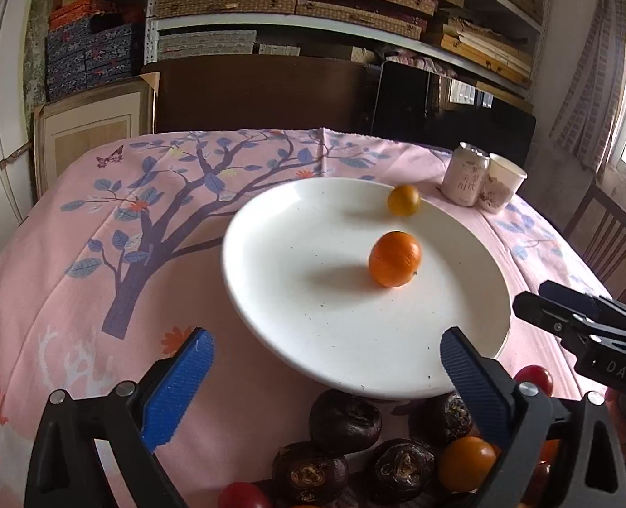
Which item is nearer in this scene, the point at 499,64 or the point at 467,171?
the point at 467,171

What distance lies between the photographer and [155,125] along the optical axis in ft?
2.871

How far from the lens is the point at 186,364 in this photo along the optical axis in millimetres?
87

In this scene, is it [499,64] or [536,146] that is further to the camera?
[536,146]

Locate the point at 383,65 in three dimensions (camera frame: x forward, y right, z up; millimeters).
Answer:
(852, 255, 710)

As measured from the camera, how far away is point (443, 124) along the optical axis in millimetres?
1023

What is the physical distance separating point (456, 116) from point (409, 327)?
117.7 cm

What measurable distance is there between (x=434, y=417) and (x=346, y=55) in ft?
3.989

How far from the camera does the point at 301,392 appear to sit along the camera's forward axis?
164 millimetres

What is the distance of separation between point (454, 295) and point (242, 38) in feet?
3.697

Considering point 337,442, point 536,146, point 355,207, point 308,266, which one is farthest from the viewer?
point 536,146

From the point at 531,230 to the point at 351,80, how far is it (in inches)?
35.82

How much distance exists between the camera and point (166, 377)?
0.240 ft

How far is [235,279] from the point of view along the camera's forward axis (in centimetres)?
18.5

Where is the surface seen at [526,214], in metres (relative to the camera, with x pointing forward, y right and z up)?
(0.398, 0.390, 0.073)

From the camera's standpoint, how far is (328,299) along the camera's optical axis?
0.218m

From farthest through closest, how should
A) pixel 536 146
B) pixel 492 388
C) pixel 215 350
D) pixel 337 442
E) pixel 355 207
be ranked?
1. pixel 536 146
2. pixel 355 207
3. pixel 215 350
4. pixel 337 442
5. pixel 492 388

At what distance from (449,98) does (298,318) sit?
46.67 inches

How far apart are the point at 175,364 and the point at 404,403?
150mm

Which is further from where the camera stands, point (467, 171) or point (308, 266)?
point (467, 171)

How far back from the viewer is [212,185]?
1.107ft

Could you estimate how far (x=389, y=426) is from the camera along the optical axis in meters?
0.150

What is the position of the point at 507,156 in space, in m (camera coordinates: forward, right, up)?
(1.144, 1.016, 0.519)
